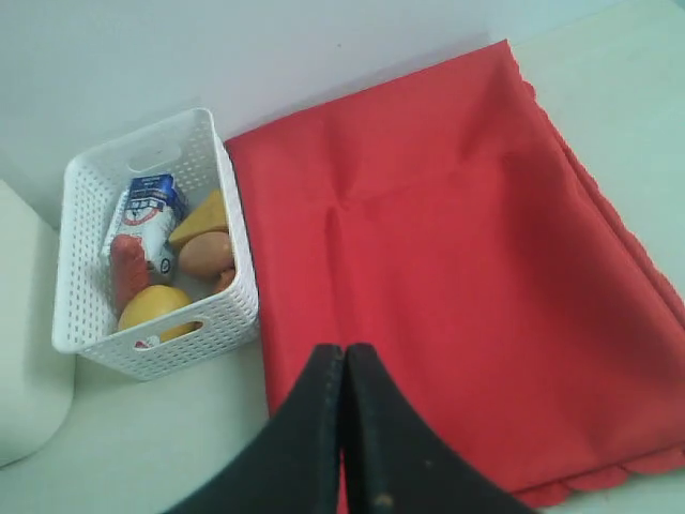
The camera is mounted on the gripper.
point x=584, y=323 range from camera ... 362 millimetres
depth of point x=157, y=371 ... 435 millimetres
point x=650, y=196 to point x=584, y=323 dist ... 136 millimetres
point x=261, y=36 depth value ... 475 millimetres
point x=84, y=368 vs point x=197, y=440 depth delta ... 64 millimetres
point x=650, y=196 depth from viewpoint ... 424 millimetres
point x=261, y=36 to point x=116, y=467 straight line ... 376 millimetres
